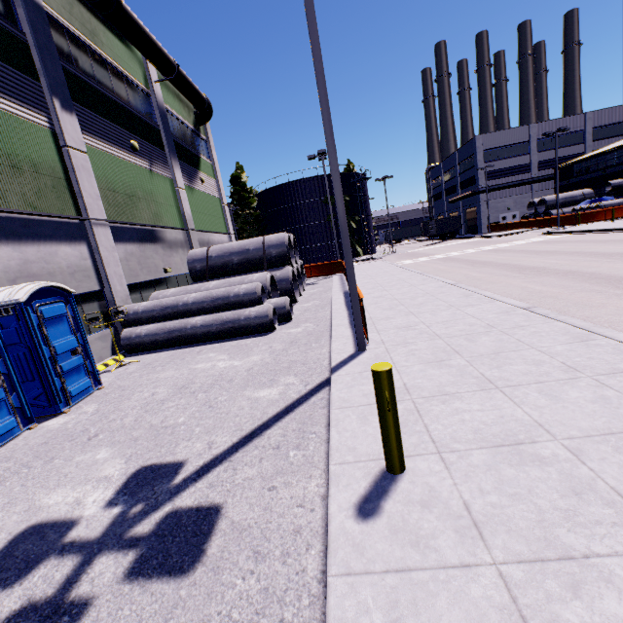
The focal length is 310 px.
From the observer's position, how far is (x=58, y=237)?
10.2 meters

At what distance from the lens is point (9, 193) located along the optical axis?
8.83m

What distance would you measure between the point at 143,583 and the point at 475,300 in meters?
10.1

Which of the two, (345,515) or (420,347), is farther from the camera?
(420,347)

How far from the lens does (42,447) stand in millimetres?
5676

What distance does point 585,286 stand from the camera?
32.9 feet

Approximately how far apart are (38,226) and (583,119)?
67.9 meters

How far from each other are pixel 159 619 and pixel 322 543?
1.40 meters

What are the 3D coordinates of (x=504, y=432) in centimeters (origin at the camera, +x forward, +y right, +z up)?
(365, 226, -142)

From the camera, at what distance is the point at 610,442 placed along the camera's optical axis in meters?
3.22

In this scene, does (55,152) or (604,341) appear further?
(55,152)

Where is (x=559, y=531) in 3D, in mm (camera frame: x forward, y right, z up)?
(2434, 1935, -1723)

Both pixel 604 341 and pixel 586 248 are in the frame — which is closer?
pixel 604 341

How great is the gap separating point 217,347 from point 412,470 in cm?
829

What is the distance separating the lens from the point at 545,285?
1108 centimetres

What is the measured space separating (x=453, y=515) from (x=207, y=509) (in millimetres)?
2567

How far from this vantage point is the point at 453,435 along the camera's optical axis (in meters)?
3.76

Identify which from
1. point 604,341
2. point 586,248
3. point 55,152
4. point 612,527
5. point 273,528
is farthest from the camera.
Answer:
point 586,248

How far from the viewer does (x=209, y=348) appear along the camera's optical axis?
10.5 m

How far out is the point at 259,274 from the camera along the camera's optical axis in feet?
45.1

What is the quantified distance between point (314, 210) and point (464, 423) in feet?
141

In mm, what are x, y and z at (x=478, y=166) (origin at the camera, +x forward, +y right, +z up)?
(49500, 26529, 22971)

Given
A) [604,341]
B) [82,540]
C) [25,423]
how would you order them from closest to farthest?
[82,540]
[604,341]
[25,423]
